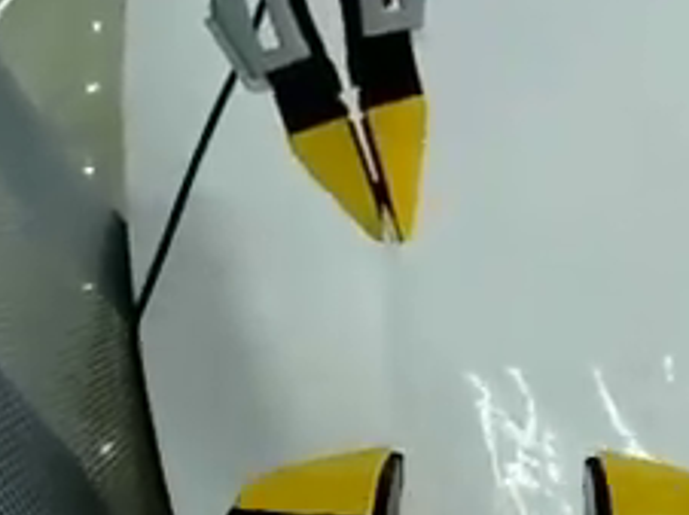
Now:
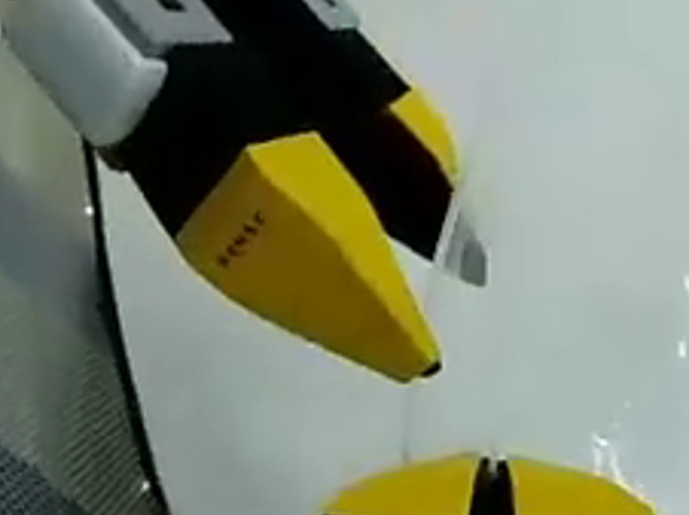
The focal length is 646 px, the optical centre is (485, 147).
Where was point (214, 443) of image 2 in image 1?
[203, 395]
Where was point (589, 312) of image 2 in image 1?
[541, 330]
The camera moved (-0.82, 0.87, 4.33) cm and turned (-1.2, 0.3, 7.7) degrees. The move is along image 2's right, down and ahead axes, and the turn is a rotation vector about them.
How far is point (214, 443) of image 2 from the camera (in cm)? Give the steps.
In image 1: (203, 395)
Lens distortion: too large to triangulate
Depth by eye ≈ 21.6 cm
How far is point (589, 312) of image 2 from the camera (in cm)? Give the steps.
In image 1: (541, 330)
Lens distortion: small
Without the rotation = (541, 330) rotated by (1.2, -0.3, -7.7) degrees = (560, 307)
Parallax in x = 560 - 589 = -29 px
Pixels from centre = 560 - 485 = 75 px
Depth = (focal length · move right - pixels from centre · move ahead) / parallax = (646 · (-0.82) - 75 · 4.33) / (-29) = (-529.72 - 324.75) / (-29) = -854.47 / (-29) = 29.5 cm
